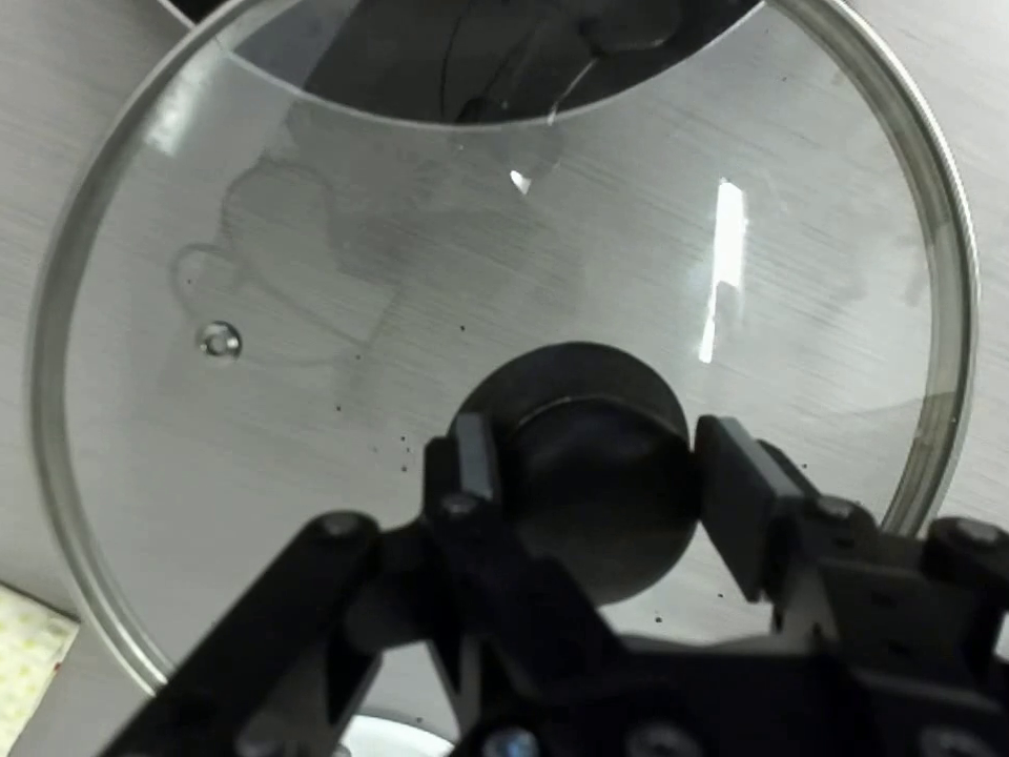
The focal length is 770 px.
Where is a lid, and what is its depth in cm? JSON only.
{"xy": [359, 222], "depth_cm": 35.1}
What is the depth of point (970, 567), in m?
0.113
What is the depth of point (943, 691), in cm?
8.2
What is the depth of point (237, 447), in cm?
40.6
